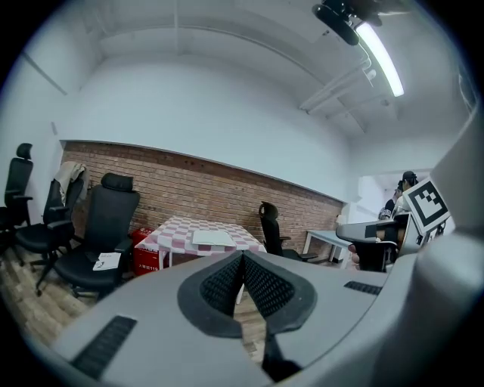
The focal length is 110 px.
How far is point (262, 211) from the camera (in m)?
1.38
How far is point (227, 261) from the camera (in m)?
0.09
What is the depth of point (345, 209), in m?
2.14
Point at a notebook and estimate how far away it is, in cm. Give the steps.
Location: (212, 239)
Endpoints: (191, 236), (232, 239)
Apparent size = sqrt((232 - 191)**2 + (239 - 236)**2) = 41 px
Actual size ~ 29.2 cm
Distance = focal length * actual size / apparent size = 110 * 29.2 / 41 = 78.3 cm
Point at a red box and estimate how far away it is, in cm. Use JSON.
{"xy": [146, 251], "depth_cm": 88.8}
